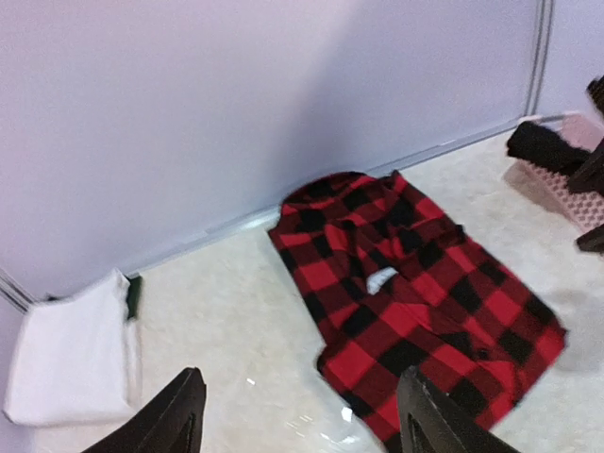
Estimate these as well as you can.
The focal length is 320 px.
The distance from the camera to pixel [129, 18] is 11.3 inches.
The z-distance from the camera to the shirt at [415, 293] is 13.0 inches.
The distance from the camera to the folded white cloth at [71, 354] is 13.8 inches.
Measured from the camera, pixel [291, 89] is 16.7 inches away.
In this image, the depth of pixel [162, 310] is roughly 16.7 inches.
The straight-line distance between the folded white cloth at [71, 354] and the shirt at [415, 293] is 18.4 inches.
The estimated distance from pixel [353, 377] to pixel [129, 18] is 18.4 inches.
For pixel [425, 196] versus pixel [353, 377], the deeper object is pixel [425, 196].
